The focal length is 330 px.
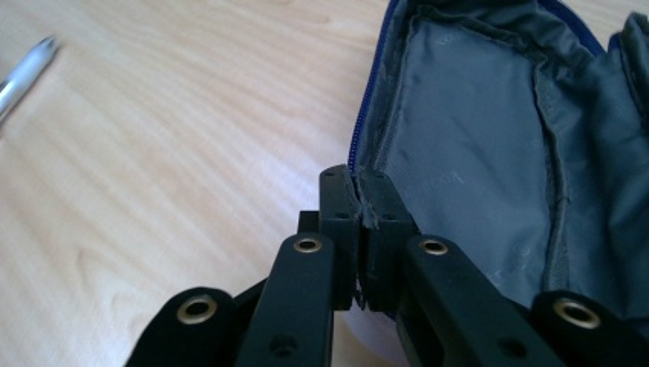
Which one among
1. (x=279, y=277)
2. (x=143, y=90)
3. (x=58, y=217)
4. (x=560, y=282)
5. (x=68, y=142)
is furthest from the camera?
(x=143, y=90)

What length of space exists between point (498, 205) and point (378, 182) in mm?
100

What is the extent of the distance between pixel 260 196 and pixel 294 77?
0.094 metres

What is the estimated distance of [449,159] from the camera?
18.3cm

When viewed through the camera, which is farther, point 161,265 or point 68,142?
point 68,142

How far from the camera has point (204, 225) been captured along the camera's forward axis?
6.43 inches

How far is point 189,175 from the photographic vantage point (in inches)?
7.09

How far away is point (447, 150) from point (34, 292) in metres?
0.212

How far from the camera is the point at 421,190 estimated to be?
0.172 meters

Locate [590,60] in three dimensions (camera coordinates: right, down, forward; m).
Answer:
(0.164, -0.076, 0.203)

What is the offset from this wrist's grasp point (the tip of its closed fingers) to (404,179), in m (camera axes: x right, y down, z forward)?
(0.034, -0.008, 0.063)

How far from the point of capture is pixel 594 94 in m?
0.192

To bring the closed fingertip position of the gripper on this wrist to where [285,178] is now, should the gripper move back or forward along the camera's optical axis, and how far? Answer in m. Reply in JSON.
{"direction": "forward", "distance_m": 0.066}

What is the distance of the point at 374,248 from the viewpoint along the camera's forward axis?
0.261ft

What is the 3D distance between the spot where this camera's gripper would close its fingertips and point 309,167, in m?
0.073

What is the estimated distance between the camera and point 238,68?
229mm

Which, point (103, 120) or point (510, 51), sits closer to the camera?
point (103, 120)

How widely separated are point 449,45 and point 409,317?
0.208 metres

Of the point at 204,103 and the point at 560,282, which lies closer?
the point at 560,282

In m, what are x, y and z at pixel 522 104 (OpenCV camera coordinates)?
(0.123, -0.049, 0.204)

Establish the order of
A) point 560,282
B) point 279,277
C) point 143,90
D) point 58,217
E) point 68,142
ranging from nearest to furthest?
point 279,277
point 560,282
point 58,217
point 68,142
point 143,90

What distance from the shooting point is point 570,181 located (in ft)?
0.567

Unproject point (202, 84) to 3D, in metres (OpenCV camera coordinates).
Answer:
(-0.080, -0.065, 0.220)

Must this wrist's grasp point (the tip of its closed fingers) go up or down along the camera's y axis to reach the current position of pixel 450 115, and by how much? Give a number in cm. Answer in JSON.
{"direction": "up", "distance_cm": 4.7}

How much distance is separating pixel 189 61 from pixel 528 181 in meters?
0.228

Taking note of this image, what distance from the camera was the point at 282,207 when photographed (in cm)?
16.8
